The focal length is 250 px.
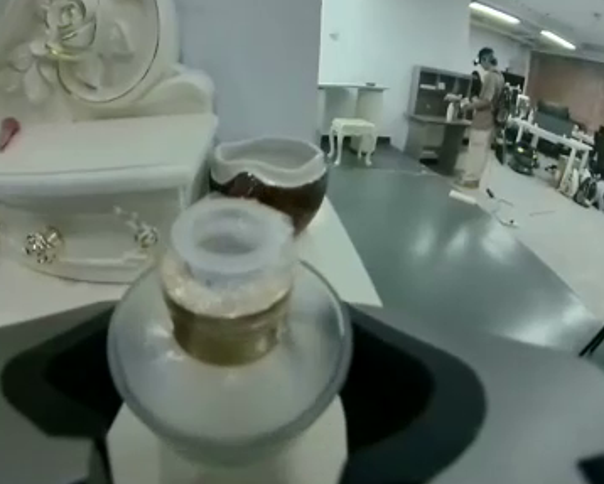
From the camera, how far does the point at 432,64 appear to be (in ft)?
9.012

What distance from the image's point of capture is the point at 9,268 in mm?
125

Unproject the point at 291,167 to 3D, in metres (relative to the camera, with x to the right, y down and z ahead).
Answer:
(-0.008, -0.065, 0.223)

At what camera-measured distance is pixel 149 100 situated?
0.567 ft

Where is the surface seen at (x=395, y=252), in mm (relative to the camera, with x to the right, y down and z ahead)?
(577, 73, 1647)

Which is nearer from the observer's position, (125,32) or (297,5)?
(125,32)

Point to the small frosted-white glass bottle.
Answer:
[223, 331]

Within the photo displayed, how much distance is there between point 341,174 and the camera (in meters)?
2.422

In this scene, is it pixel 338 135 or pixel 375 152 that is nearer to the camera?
pixel 338 135

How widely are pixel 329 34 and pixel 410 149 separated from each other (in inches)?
71.37

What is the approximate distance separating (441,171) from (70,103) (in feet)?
11.949

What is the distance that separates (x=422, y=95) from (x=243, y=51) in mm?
3577

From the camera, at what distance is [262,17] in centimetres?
18.0

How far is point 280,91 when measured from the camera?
0.763 feet

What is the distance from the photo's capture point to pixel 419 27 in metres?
2.429

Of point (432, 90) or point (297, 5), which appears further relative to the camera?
point (432, 90)

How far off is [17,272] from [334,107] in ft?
9.889

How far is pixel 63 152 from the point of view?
4.39 inches
